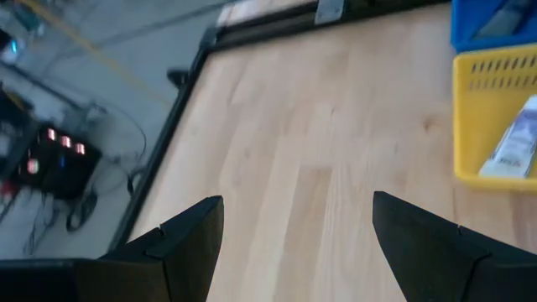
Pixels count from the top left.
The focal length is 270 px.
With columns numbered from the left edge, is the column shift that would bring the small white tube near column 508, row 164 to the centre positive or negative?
negative
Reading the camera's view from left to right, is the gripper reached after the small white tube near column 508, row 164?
no
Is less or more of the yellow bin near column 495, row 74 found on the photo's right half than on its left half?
more
